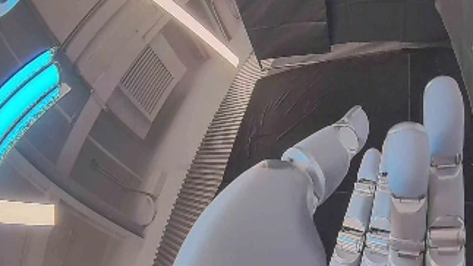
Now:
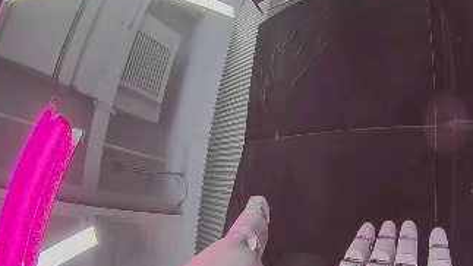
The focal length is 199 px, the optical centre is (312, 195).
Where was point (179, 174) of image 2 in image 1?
[151, 196]
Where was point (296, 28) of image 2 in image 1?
[289, 90]
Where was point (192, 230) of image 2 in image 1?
[150, 256]
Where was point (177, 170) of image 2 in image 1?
[151, 192]
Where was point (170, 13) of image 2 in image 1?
[181, 43]
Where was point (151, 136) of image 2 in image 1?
[134, 150]
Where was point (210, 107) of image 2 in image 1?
[196, 142]
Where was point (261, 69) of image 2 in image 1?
[250, 119]
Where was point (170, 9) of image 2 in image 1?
[183, 39]
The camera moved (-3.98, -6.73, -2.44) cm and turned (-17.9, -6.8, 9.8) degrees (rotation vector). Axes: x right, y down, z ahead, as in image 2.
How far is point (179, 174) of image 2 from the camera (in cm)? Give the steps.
Match in image 1: (151, 196)
Lens distortion: too large to triangulate
Depth ~ 145.5 cm
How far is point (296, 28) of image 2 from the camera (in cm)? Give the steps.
Match in image 1: (289, 90)
Lens distortion: too large to triangulate
Depth ~ 100.6 cm
